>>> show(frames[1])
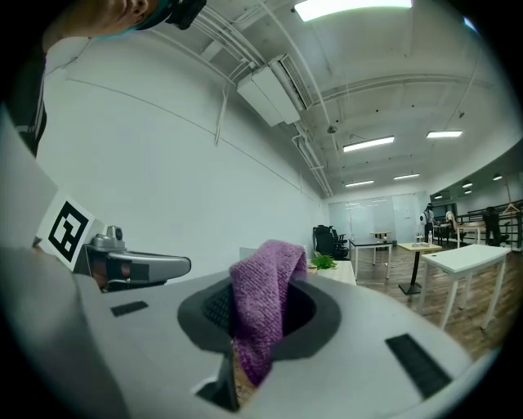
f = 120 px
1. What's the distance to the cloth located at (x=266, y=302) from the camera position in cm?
Estimated at 6 centimeters.
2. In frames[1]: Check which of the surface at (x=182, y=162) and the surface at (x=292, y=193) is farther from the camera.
The surface at (x=292, y=193), by depth.
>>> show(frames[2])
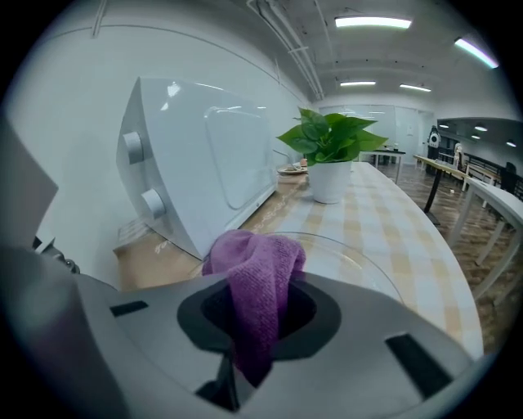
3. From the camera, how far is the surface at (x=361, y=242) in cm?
I'd say 15 centimeters.
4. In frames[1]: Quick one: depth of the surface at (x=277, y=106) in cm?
149 centimeters.
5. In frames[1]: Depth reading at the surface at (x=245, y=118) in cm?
It's 166 centimeters away.
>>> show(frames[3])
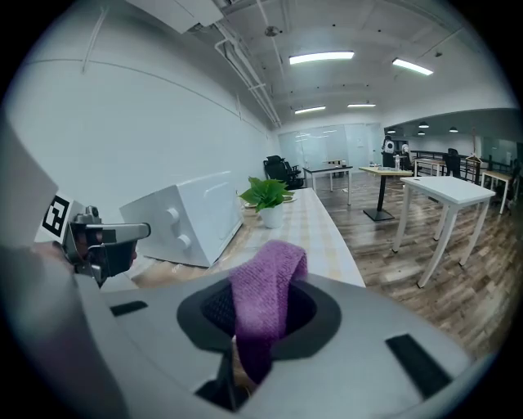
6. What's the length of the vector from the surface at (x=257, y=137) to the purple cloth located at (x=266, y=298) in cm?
It's about 375 centimeters.
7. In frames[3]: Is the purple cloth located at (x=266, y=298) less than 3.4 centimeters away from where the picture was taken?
No.
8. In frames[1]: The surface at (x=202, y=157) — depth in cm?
I'd estimate 105 centimeters.
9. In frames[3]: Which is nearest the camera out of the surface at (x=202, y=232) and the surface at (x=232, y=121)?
The surface at (x=202, y=232) is nearer the lens.
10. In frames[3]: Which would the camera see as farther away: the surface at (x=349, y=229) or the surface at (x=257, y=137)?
That's the surface at (x=257, y=137).
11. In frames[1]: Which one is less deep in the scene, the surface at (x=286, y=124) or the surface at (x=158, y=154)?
The nearer one is the surface at (x=158, y=154).
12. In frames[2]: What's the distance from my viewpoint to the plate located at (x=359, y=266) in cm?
Estimated at 12 centimeters.
